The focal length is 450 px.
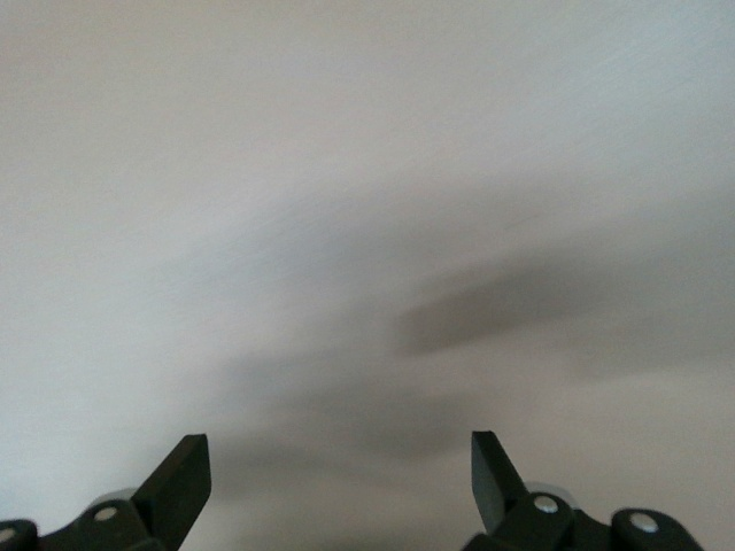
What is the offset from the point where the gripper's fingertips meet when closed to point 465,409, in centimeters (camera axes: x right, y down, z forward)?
(5.6, 0.3, 4.9)

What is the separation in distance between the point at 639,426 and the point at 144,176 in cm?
26.6

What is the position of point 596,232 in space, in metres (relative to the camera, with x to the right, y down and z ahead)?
(0.090, -0.018, 0.175)

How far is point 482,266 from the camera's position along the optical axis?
192 millimetres

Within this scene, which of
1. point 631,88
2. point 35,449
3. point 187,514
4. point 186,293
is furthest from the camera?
point 35,449

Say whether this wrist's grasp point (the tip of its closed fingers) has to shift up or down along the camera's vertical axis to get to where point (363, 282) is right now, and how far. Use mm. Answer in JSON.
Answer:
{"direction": "up", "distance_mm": 57}

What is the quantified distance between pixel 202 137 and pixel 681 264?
0.22m

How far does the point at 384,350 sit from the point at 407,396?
0.03 meters

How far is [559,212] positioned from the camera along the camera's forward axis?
0.582ft

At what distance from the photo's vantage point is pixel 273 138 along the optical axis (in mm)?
206

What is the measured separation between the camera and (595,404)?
0.19 meters

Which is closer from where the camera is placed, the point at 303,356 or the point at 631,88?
the point at 631,88

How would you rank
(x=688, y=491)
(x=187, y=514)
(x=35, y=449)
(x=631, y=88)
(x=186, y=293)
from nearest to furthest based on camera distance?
(x=187, y=514) < (x=631, y=88) < (x=688, y=491) < (x=186, y=293) < (x=35, y=449)

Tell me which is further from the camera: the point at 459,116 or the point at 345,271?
the point at 345,271

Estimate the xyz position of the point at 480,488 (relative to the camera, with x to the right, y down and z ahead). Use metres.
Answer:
(0.033, 0.064, 0.134)

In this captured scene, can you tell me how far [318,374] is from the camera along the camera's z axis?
23.3cm

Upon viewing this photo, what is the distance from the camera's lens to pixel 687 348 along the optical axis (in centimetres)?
17.6

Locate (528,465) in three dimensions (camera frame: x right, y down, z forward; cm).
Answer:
(7.5, 8.9, 21.0)

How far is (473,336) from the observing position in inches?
7.94

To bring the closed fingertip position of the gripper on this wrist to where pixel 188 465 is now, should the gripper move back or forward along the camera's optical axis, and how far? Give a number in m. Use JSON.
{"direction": "back", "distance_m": 0.032}

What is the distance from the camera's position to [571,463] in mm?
203

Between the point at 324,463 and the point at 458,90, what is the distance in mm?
201

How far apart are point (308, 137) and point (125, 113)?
0.338 ft

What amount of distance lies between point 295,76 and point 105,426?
25.8 cm

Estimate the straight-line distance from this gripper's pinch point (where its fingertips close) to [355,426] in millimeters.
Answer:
73

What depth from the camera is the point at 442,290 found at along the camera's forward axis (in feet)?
0.66

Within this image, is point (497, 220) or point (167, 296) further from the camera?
point (167, 296)
